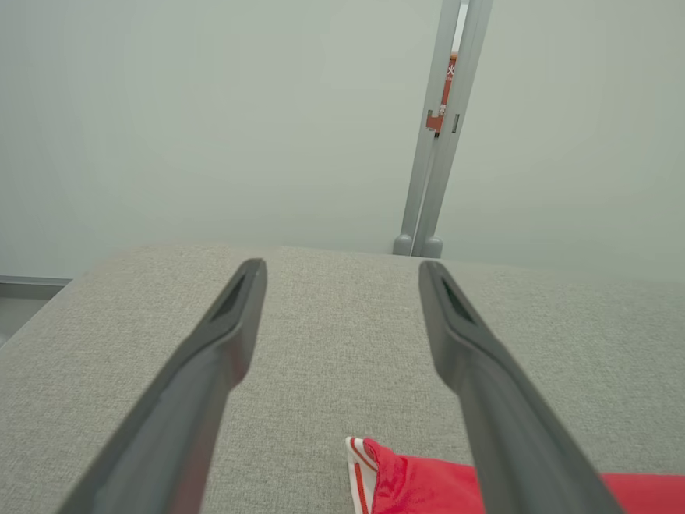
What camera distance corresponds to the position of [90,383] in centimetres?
29.8

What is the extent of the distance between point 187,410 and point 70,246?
3.170 ft

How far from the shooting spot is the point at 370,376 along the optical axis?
12.74 inches

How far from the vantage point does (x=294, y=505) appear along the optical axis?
0.237 m

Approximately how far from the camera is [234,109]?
0.702 m

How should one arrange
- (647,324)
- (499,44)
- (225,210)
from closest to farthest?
(647,324) < (499,44) < (225,210)

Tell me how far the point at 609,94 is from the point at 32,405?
939mm

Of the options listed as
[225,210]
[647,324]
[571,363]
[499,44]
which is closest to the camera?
[571,363]

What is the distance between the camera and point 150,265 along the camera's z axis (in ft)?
1.477

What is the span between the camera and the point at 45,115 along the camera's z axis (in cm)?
68.7

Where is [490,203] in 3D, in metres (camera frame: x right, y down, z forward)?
(0.312, -0.114, 0.812)

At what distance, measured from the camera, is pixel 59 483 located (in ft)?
0.764

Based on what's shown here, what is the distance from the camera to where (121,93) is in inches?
26.65

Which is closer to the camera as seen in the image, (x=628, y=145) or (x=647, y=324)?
(x=647, y=324)

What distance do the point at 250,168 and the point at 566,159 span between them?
0.629 metres

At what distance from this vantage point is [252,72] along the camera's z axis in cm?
67.2

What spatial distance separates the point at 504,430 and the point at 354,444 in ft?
0.673

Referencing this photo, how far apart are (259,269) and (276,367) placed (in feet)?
0.798

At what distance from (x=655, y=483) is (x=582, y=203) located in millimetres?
684

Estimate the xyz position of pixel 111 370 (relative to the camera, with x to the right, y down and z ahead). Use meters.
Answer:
(-0.194, 0.095, 0.311)

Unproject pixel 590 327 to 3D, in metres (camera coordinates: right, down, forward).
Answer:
(0.262, 0.075, 0.406)

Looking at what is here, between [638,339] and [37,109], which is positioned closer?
[638,339]

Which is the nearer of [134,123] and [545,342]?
[545,342]
